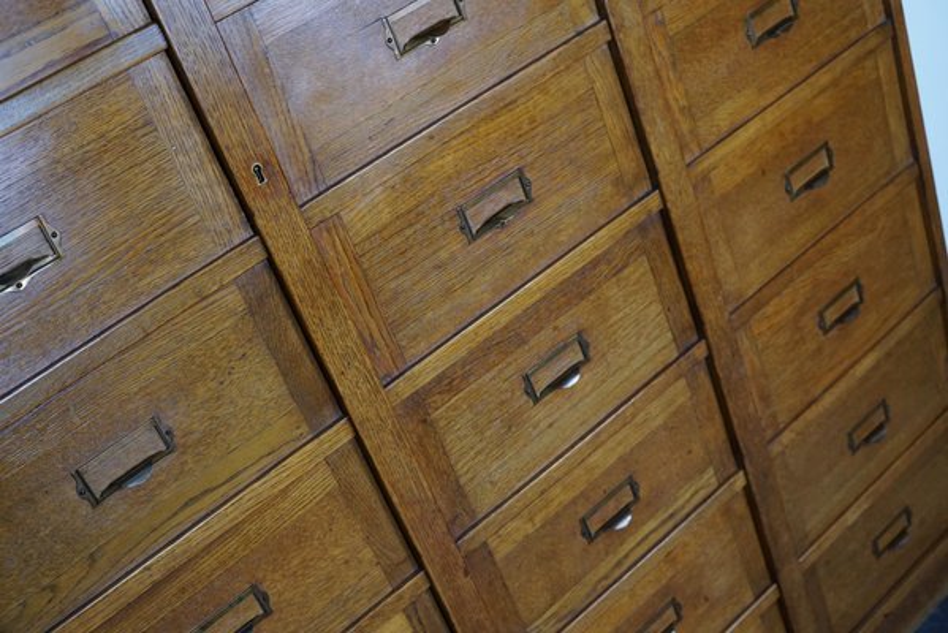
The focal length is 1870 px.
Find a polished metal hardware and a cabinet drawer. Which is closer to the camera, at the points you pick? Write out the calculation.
Polished metal hardware: at (124, 462), depth ≈ 154.7 cm
Cabinet drawer: at (486, 198), depth ≈ 171.9 cm
Comparison: 154.7 < 171.9
Closer to the camera: polished metal hardware
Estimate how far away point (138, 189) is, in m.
1.518
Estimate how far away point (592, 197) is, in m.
1.802
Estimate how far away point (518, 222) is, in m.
1.751
